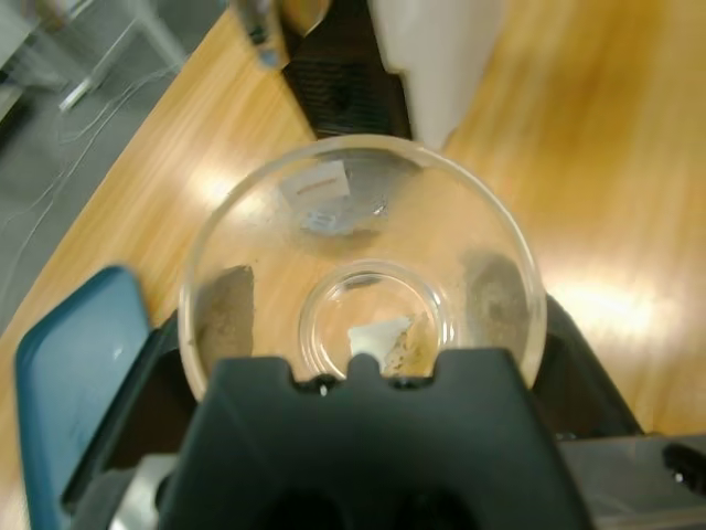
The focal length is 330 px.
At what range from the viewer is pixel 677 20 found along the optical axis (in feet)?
0.861

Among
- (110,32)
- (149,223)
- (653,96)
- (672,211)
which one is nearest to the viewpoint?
(672,211)

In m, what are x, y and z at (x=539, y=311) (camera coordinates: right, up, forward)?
(0.046, -0.007, 0.084)

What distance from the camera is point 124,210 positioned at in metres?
0.395

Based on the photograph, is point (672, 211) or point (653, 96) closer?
point (672, 211)

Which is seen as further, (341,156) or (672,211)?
(672,211)

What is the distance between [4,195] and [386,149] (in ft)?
10.411

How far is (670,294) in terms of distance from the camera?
203 millimetres

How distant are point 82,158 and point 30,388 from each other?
7.469 feet

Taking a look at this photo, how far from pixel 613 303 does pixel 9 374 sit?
58.6 centimetres

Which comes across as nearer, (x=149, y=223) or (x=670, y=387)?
(x=670, y=387)

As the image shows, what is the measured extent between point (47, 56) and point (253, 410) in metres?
3.491

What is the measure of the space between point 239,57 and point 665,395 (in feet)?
1.823

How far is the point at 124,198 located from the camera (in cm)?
40.3

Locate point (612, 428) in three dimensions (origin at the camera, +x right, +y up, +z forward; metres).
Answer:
(0.049, -0.027, 0.062)

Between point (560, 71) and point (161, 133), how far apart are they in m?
0.459

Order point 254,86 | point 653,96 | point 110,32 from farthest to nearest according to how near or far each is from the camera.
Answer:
point 110,32 > point 254,86 > point 653,96

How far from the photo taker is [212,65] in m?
0.446

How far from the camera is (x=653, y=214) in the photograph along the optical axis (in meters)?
0.221

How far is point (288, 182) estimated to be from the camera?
0.103 m

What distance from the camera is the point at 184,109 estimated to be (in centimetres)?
43.0

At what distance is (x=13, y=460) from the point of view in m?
0.311

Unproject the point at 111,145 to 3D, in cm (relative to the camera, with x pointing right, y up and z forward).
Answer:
(-145.4, 82.5, 189.8)
